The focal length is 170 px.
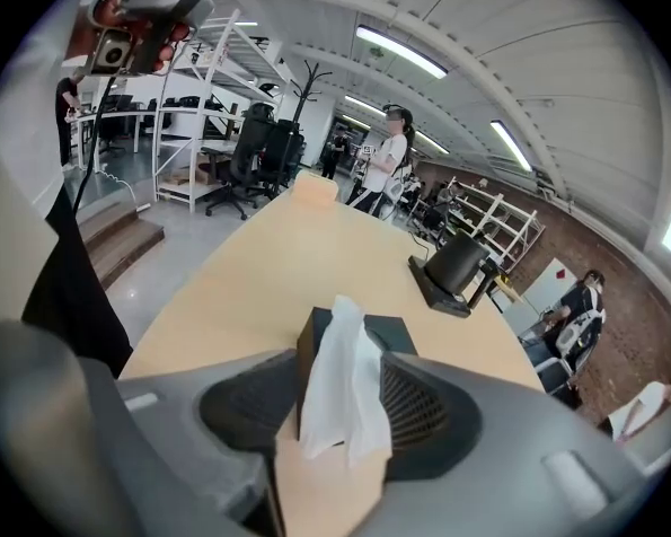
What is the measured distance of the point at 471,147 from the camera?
9.597ft

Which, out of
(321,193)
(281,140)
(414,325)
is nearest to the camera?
(414,325)

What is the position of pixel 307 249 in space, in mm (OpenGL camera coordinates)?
(-60, 39, -356)

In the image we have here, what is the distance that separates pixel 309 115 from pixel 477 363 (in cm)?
629.8

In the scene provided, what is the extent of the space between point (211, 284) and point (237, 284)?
0.120ft

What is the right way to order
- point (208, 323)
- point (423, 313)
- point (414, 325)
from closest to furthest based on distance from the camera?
point (208, 323) → point (414, 325) → point (423, 313)

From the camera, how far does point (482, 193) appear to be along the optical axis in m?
3.045

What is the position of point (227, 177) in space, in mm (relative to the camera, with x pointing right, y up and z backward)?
(-1069, 892, -1397)

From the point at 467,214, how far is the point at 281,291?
4922 mm

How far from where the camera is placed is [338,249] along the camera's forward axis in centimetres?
40.4

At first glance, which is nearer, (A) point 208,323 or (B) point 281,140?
(A) point 208,323

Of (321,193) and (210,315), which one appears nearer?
(210,315)

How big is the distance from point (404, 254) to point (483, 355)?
0.379 metres

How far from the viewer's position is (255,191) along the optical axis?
6.886 ft

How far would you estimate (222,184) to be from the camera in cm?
166.5

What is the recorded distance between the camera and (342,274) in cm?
33.6

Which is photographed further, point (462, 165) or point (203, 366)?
point (462, 165)

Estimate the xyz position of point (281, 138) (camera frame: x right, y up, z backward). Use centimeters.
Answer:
(-56.7, 135.1, -146.8)

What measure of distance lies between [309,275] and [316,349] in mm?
186

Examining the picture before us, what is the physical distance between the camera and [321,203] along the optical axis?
2.008 feet

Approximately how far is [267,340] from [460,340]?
38.9 centimetres

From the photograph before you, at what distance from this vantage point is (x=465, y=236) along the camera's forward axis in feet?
1.167

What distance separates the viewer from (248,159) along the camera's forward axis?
1.355m
